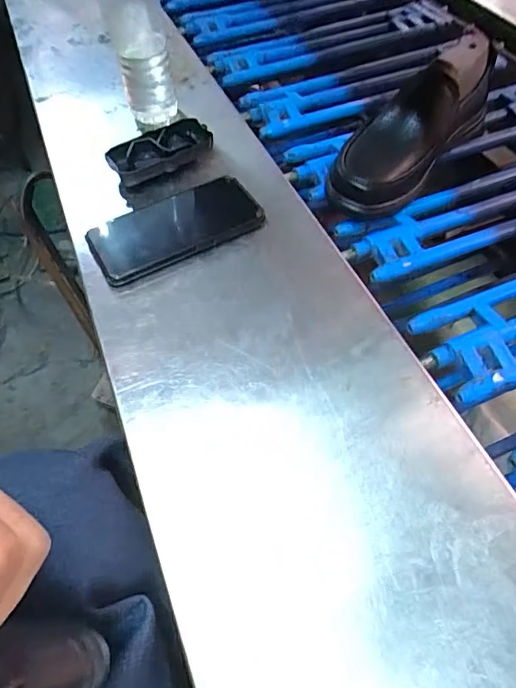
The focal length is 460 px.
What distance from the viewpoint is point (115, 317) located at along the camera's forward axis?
1.307 feet

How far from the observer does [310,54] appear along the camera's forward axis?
0.77 m

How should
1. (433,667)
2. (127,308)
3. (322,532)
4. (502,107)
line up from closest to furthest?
(433,667) → (322,532) → (127,308) → (502,107)

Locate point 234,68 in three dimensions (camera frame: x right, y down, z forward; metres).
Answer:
(-0.037, -0.435, 0.728)

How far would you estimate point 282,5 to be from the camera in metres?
0.86

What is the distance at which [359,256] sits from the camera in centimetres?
48.6

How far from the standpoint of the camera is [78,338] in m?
1.29

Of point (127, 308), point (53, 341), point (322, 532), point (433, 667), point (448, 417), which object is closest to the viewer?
point (433, 667)

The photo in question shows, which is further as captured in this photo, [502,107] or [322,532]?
[502,107]

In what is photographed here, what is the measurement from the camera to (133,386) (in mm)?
362

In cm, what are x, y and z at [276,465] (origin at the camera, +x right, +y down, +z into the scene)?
(1.3, 8.7, 33.1)

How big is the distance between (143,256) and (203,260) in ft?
0.18

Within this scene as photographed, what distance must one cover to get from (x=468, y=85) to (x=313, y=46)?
347 millimetres

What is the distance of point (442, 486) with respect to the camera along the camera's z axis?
313 millimetres

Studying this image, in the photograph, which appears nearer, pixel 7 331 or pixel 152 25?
pixel 152 25

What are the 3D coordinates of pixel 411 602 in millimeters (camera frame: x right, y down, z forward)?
(92, 154, 274)

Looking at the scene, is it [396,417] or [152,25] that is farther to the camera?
[152,25]

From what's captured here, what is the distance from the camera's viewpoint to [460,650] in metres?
0.26

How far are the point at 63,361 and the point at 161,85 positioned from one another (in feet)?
3.03

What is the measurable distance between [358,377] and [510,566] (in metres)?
0.16

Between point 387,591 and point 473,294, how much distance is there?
11.52 inches

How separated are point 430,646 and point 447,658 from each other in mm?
10

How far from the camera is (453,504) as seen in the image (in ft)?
1.00
